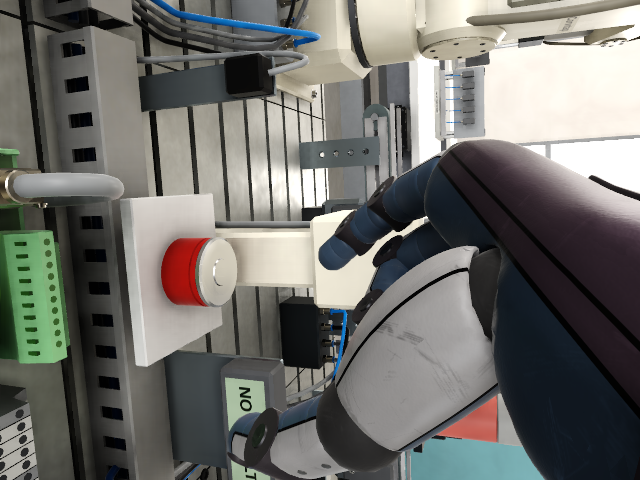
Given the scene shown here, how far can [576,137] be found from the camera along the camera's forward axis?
351.8 centimetres

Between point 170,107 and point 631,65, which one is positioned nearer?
point 170,107

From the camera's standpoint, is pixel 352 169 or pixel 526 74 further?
pixel 526 74

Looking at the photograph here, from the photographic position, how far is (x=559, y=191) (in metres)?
0.08

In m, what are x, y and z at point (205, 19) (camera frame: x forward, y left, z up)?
(0.365, 0.088, 0.170)

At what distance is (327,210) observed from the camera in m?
0.63

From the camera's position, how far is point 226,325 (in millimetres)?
462

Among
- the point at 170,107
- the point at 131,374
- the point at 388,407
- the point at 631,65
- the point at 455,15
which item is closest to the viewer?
the point at 388,407

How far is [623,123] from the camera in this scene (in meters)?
3.41

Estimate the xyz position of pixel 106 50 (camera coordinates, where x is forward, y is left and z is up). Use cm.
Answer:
(27.3, 12.3, 10.9)

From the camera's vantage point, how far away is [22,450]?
21.0 cm

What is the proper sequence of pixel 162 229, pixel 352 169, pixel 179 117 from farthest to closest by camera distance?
pixel 352 169 > pixel 179 117 > pixel 162 229

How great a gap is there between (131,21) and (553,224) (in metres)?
0.30

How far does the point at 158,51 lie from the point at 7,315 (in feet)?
0.79

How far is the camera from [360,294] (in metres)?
0.28

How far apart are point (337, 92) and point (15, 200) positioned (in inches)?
132.78

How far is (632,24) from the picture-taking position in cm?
50.7

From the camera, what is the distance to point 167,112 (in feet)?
1.25

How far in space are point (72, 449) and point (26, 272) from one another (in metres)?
0.16

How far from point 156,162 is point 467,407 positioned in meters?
0.34

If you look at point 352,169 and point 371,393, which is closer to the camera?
point 371,393

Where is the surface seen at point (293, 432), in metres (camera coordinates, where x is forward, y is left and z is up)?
(0.101, 0.006, -0.041)

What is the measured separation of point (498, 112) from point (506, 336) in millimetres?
3984
